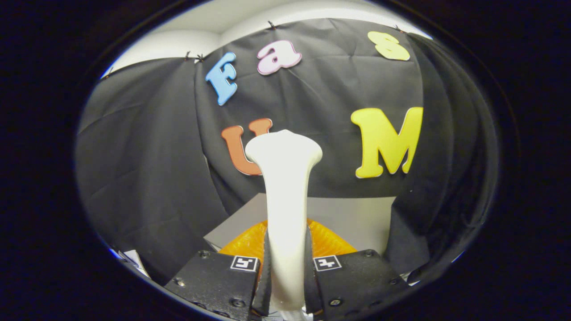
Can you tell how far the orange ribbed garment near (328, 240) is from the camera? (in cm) ~8.9 centimetres
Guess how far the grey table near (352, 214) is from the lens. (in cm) ~31.8 centimetres
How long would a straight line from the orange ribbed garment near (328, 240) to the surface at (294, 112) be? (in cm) ~59.1 centimetres
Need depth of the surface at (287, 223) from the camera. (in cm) ~10.3 centimetres
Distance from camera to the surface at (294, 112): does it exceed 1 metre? no
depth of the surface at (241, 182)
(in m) ~0.780 metres
